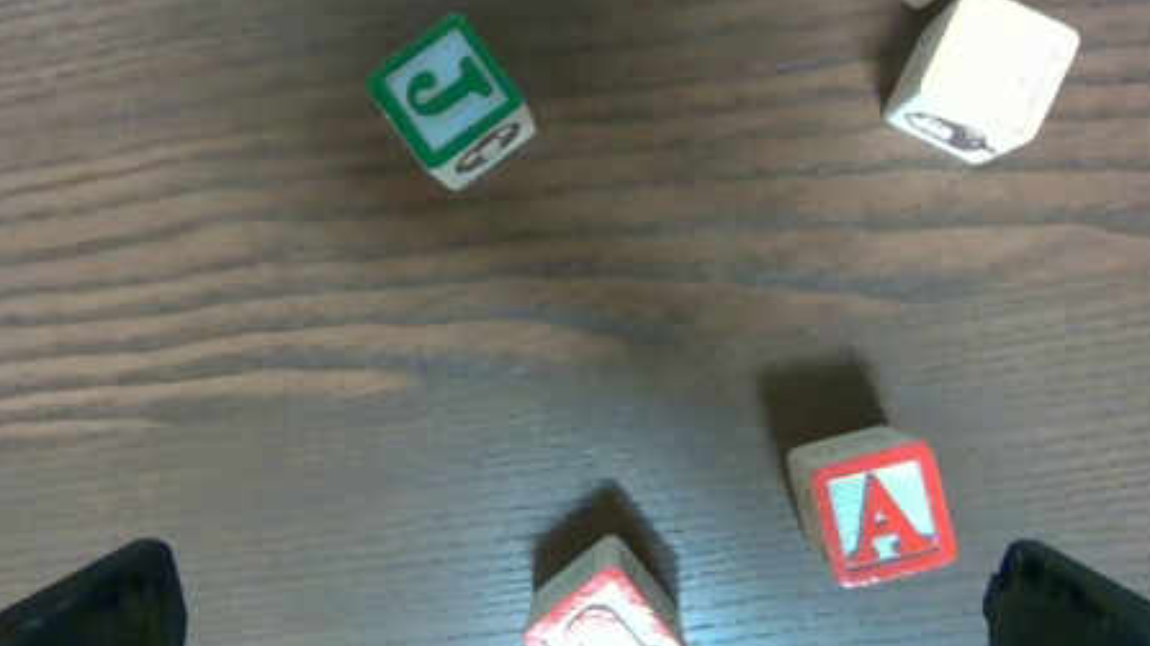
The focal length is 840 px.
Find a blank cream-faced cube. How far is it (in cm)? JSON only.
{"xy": [973, 96], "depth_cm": 20.2}
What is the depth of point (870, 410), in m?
0.231
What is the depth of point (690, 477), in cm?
23.3
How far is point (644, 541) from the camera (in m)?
0.233
